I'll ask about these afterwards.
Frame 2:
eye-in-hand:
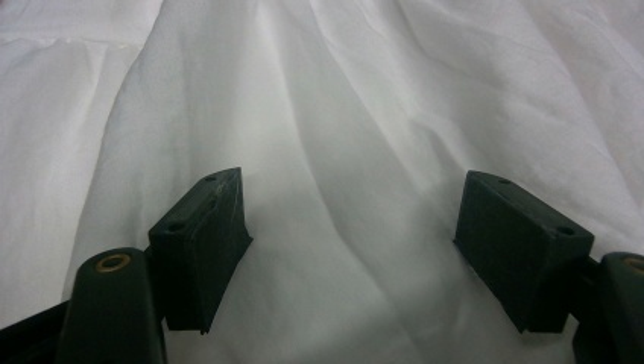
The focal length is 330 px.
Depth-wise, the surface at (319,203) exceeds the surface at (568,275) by 5.8 cm.
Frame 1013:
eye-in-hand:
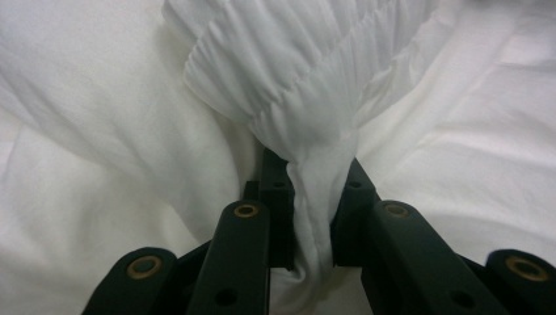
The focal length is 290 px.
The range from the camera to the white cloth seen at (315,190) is 8.2 cm.
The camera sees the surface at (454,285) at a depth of 5.1 cm.
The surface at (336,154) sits 8.8 cm from the camera.
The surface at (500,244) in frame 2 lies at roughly 8.3 cm from the camera.
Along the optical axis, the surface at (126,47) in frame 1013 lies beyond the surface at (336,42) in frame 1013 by 3.7 cm.
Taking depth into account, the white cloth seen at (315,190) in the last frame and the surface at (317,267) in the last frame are 2.2 cm apart.
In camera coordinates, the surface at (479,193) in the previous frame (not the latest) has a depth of 9.2 cm.
